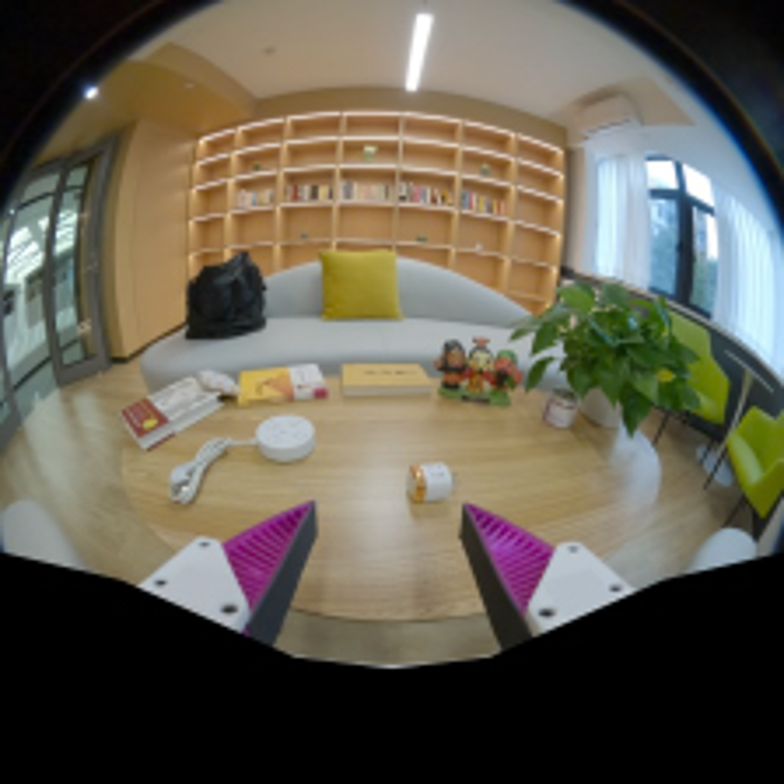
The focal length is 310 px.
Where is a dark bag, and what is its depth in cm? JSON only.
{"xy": [225, 299], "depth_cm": 105.4}
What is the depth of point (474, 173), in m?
2.371
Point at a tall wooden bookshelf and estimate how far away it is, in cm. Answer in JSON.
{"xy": [481, 201], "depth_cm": 252.9}
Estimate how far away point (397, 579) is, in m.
0.297
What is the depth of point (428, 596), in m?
0.277
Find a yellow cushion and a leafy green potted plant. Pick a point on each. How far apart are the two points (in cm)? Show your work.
Yellow cushion: at (362, 285), depth ≈ 143.2 cm
Leafy green potted plant: at (621, 348), depth ≈ 47.3 cm
Gap across the image ≈ 73.8 cm
Depth gap = 143.2 − 47.3 = 95.9 cm
Distance = √(gap across the image² + depth gap²) = √(73.8² + 95.9²) = 121.0 cm
